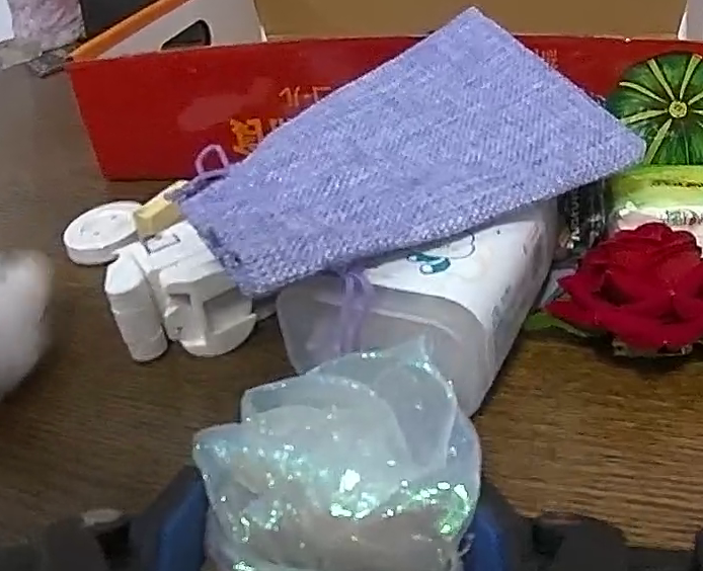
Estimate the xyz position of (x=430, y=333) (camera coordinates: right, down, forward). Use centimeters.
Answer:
(2.1, 1.3, 19.6)

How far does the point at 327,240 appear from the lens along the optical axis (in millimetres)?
204

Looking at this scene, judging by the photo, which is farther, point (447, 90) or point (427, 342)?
point (447, 90)

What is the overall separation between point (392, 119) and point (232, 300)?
8.3 centimetres

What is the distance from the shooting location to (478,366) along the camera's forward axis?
199mm

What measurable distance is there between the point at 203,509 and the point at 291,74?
24.0 centimetres

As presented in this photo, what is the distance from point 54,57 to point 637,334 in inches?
24.36

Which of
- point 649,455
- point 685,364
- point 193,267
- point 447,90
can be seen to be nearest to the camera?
point 649,455

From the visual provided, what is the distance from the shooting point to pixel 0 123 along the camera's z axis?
1.689ft

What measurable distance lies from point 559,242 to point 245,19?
14.07 inches

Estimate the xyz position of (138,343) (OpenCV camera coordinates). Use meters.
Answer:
(-0.073, 0.020, 0.250)

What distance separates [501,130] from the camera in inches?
9.61

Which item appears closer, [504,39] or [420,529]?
[420,529]

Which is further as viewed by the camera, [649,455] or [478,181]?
[478,181]

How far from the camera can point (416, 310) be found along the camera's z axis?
0.199m

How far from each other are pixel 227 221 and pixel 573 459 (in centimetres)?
12.1

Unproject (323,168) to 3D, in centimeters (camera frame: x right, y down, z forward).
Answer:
(-0.9, -3.8, 24.2)

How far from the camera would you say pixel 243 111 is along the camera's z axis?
0.336 meters

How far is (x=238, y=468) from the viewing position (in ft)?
0.375

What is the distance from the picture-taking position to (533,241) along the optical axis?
22.2 centimetres

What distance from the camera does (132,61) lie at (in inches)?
13.14

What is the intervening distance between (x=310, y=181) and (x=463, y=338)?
0.075 m

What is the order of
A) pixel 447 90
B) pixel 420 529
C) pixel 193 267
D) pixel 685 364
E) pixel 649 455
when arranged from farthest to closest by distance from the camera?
1. pixel 447 90
2. pixel 193 267
3. pixel 685 364
4. pixel 649 455
5. pixel 420 529
